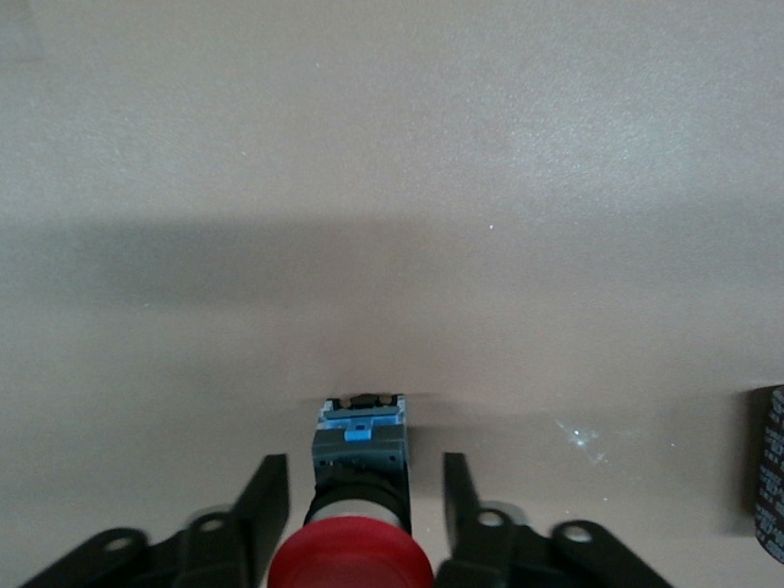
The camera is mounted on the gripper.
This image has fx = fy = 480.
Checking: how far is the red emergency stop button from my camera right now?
10.6 cm
